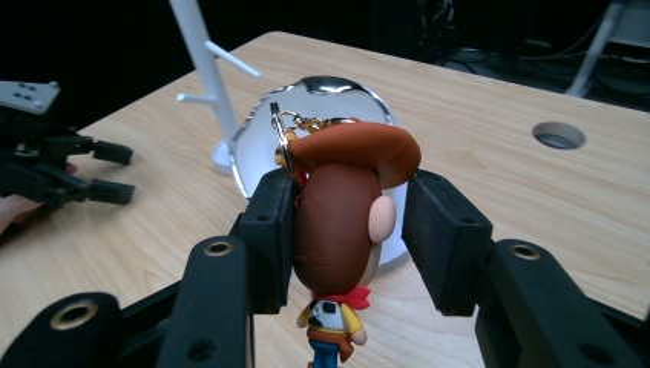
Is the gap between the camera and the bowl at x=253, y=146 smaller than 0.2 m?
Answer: No
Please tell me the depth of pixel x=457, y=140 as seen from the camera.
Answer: 0.370 m
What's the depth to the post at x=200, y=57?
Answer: 0.301 m
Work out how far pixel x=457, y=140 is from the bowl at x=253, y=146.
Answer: 0.225 m
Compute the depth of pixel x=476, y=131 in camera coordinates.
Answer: 0.378 m
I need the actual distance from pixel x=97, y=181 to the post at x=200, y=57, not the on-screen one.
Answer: 0.166 m
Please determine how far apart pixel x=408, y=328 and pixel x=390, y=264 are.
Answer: 0.048 m
